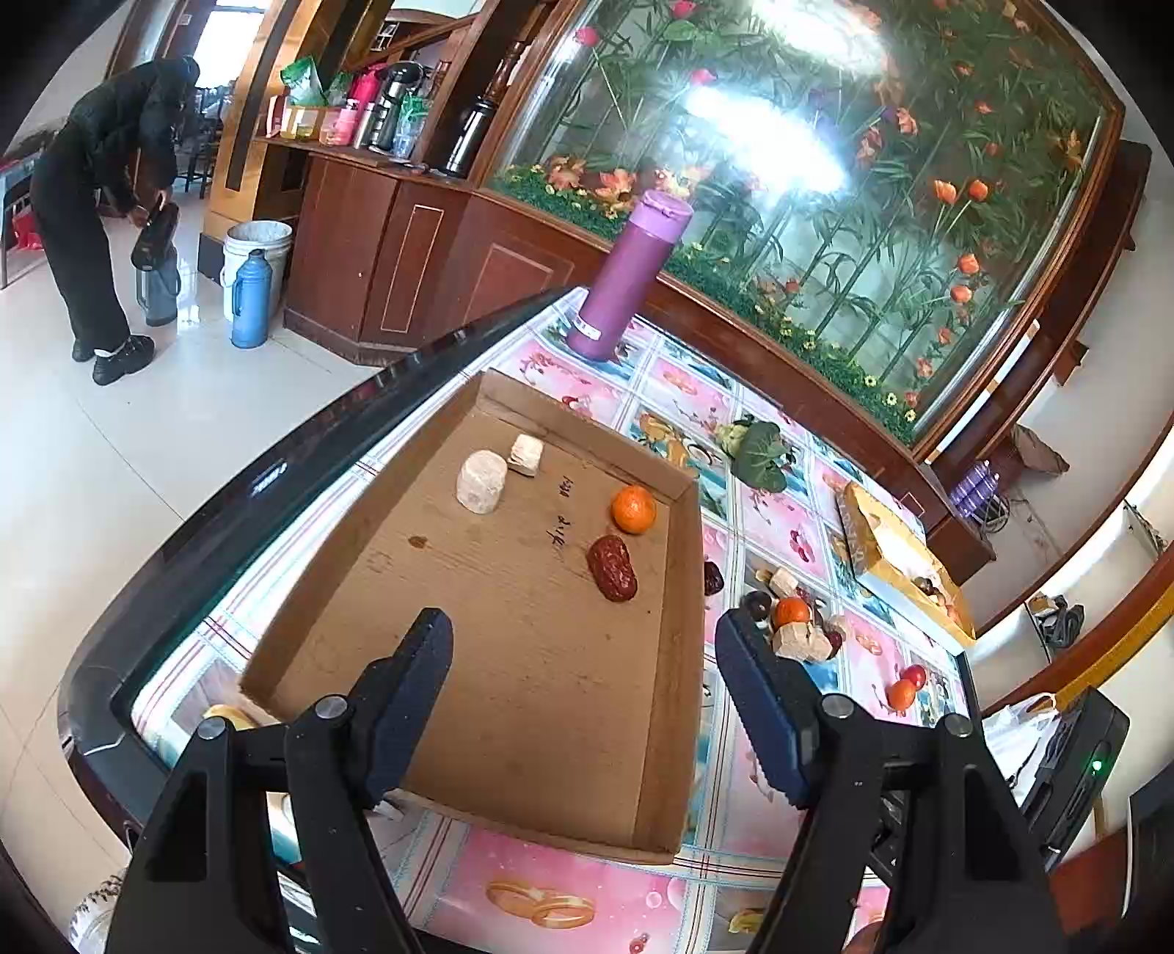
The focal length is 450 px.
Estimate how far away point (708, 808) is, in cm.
21.6
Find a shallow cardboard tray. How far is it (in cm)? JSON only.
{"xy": [560, 733], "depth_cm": 21.5}
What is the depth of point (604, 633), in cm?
27.3
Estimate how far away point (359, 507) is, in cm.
22.1
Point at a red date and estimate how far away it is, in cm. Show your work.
Pixel: (609, 561)
Edges: (600, 538), (624, 601)
Span in pixels = √((624 - 600)² + (601 - 538)²) = 67 px
Physical span ≈ 4.4 cm
Distance = focal length × physical span / span in pixels = 450 × 4.4 / 67 = 29.6 cm
